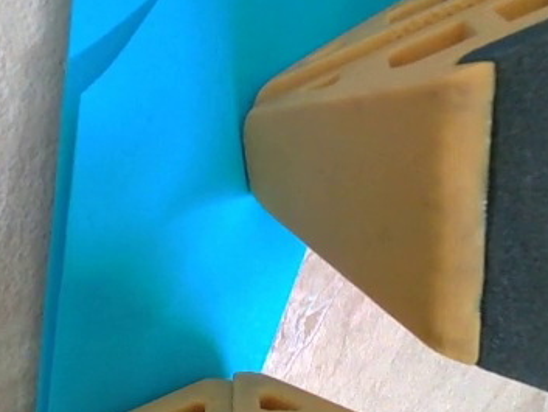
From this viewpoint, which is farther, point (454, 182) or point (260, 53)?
point (260, 53)

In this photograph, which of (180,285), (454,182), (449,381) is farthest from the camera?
(449,381)

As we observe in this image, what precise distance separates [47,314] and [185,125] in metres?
0.03

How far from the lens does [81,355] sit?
0.244 feet

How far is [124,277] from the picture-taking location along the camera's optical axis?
7.7 cm

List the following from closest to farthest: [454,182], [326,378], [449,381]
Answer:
1. [454,182]
2. [326,378]
3. [449,381]

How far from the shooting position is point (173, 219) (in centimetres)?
8.1

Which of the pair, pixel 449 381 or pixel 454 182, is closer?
pixel 454 182

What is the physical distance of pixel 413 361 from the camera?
0.14m

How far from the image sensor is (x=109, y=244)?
7.4cm

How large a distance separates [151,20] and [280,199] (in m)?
0.03

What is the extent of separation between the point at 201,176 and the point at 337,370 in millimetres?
57

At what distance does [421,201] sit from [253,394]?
0.04m

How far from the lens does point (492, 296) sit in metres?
0.07

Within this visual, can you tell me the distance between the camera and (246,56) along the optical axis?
0.280 ft

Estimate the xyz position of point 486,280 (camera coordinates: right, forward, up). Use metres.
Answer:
(0.022, 0.067, -0.008)

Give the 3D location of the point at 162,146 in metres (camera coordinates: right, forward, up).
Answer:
(-0.015, 0.077, 0.008)

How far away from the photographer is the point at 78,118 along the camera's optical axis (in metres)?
0.07

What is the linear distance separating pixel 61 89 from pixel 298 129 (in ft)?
0.10

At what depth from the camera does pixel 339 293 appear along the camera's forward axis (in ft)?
0.38

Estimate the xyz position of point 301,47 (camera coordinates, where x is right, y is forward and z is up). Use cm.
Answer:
(0.4, 9.3, 2.4)

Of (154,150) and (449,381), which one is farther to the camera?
(449,381)

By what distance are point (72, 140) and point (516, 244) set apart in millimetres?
50
